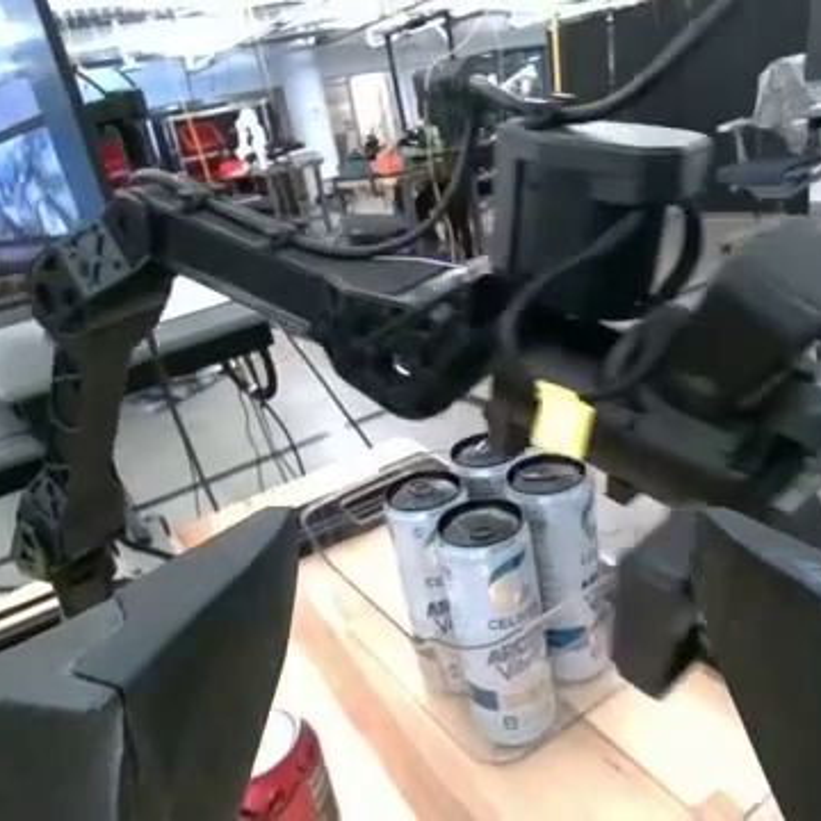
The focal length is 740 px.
<question>If the silver can near x=484, y=548 and the red can near x=290, y=790 swapped places, which one would move leftward in the picture, the silver can near x=484, y=548 or the red can near x=290, y=790?</question>
<answer>the silver can</answer>
<question>Which sideways error, right or left from the camera's view, does the red can near x=290, y=790 have when the gripper is the reference?</question>
<answer>left</answer>
